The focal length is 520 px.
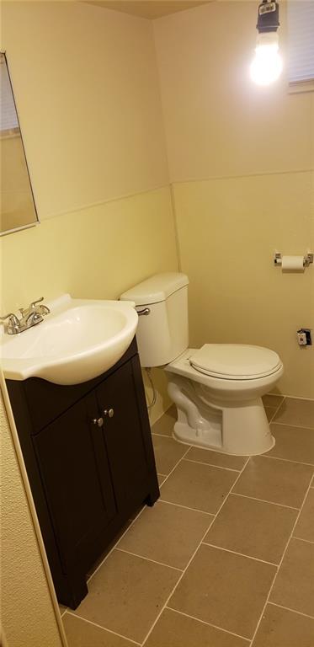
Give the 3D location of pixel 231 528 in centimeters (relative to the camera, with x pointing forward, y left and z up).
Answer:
(203, -29, -80)

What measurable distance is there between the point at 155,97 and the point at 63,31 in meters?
0.75

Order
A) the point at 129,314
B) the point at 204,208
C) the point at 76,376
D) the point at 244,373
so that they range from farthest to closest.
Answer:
the point at 204,208
the point at 244,373
the point at 129,314
the point at 76,376

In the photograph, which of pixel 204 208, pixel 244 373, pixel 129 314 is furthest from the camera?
pixel 204 208

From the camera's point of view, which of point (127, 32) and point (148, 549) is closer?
point (148, 549)

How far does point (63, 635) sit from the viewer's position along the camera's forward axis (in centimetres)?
120

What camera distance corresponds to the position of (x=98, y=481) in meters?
1.82

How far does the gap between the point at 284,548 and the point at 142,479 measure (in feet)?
1.96

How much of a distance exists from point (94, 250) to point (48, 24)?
879 mm

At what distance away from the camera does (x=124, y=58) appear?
7.90ft

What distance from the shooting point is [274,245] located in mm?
2688

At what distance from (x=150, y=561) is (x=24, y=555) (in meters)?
1.02

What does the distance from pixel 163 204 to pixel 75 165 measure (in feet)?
2.51

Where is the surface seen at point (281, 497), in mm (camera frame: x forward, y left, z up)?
(2154, -519, -724)

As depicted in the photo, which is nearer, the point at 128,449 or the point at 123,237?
the point at 128,449

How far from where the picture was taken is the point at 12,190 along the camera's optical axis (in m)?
1.83

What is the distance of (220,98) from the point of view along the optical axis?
8.50ft

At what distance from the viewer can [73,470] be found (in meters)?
1.69

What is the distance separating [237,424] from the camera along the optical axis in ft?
7.98

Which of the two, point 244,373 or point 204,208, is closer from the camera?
point 244,373

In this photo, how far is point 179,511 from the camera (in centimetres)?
216

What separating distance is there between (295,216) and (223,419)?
42.1 inches

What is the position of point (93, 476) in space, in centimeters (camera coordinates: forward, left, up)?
(179, 22, -53)
